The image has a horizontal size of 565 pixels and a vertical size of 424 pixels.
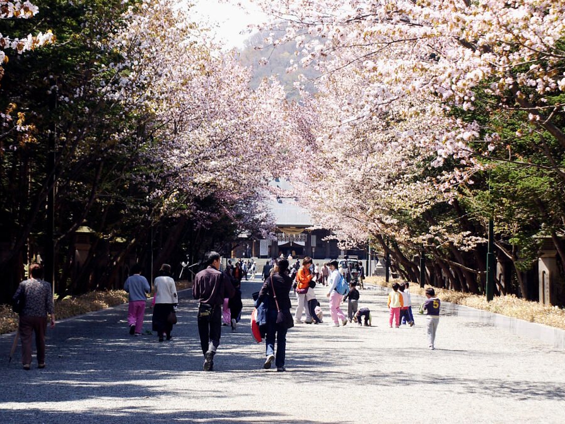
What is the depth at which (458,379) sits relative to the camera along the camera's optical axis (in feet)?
40.3

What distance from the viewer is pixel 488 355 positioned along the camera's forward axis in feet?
52.9

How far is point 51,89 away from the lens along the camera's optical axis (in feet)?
62.4

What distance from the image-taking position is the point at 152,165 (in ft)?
95.0

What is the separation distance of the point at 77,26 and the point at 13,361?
7889 millimetres

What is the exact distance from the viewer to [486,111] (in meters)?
18.1

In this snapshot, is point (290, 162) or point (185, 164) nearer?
point (185, 164)

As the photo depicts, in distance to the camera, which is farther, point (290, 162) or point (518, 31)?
point (290, 162)

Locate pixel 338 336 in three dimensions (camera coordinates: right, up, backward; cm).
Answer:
(132, -291, -2036)

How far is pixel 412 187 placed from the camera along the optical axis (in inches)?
1062

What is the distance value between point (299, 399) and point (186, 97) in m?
21.1

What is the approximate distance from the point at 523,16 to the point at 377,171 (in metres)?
23.4

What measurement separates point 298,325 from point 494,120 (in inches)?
340

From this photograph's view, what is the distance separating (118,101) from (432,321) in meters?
9.58

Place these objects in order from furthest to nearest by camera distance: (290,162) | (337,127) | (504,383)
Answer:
(290,162) > (337,127) > (504,383)

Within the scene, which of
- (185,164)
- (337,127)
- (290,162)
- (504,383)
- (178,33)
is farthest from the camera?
(290,162)

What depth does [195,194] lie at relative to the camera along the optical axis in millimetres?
35163

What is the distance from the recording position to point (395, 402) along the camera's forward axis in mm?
9839

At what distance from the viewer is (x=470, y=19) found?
36.7ft

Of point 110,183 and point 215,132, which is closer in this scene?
point 110,183

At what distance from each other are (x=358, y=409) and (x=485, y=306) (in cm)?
1862

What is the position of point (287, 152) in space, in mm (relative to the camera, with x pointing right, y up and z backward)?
(289, 3211, -46937)

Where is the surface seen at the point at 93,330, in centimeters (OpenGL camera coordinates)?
(-446, -278, -2053)
